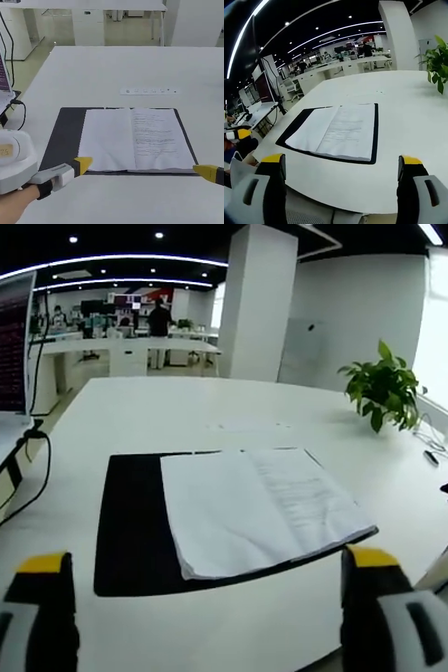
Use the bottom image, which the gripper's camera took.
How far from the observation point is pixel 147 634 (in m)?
0.190

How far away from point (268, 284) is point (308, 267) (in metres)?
1.428

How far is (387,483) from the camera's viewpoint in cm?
53.2

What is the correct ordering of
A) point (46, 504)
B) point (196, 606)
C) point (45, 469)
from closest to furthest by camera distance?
point (196, 606)
point (46, 504)
point (45, 469)

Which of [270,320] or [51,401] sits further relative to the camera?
[270,320]

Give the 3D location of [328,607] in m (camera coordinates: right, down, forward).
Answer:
(0.147, 0.215, 0.242)

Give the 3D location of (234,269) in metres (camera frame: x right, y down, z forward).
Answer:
(0.195, -2.365, 2.463)

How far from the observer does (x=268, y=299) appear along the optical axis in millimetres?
2539

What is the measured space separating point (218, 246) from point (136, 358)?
3636mm

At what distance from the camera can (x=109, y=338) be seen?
8.694ft

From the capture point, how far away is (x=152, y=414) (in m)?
0.687

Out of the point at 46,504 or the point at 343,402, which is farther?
the point at 343,402

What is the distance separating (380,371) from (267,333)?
2330 mm

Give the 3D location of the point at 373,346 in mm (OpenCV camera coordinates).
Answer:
(1822, -1203, 2218)

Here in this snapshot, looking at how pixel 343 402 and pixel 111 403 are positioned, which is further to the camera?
pixel 343 402

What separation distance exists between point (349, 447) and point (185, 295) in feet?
22.051

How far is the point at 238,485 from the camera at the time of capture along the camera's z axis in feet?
1.457

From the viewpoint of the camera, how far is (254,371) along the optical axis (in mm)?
3019

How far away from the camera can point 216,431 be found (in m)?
0.647

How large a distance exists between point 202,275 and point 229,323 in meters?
4.184

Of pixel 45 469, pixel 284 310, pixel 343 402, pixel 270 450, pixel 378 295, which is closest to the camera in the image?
pixel 45 469

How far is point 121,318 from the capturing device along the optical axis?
3.934 meters

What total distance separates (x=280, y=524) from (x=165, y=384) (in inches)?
32.57
